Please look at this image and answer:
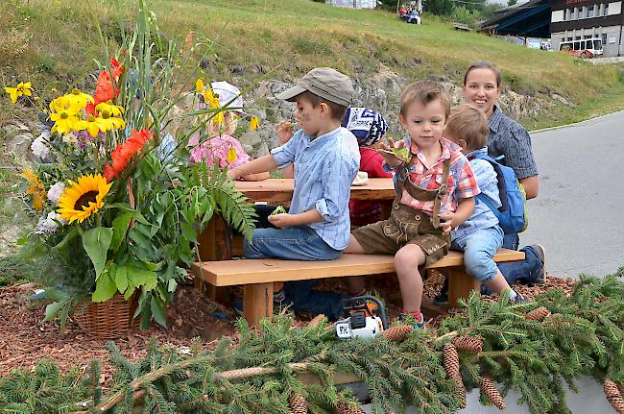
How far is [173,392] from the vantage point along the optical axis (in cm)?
247

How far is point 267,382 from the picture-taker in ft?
8.54

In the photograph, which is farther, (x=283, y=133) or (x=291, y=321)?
(x=283, y=133)

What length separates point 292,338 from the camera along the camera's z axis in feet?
9.37

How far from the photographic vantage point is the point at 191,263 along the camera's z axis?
3.47m

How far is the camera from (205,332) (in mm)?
3617

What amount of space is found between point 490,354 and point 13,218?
2.20 m

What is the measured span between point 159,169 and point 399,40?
22861mm

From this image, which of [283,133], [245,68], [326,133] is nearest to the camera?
[326,133]

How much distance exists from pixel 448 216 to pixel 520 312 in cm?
58

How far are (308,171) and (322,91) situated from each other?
39cm

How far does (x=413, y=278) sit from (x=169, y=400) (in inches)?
60.8

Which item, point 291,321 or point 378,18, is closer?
point 291,321

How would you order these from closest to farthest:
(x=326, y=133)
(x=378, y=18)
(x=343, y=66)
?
(x=326, y=133) < (x=343, y=66) < (x=378, y=18)

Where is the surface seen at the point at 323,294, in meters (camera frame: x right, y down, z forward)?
(0.06, 0.48, 4.21)

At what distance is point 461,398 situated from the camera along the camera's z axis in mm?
2971

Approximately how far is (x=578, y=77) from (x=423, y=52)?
888 cm

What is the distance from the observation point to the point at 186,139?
3.32 m

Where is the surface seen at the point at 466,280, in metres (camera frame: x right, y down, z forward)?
(0.82, 0.39, 4.08)

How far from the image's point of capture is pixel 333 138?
3.70 m

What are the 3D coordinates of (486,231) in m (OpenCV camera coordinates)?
(0.93, 0.13, 4.07)

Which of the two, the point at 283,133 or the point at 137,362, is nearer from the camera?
the point at 137,362

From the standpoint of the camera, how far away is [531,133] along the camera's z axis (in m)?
19.6
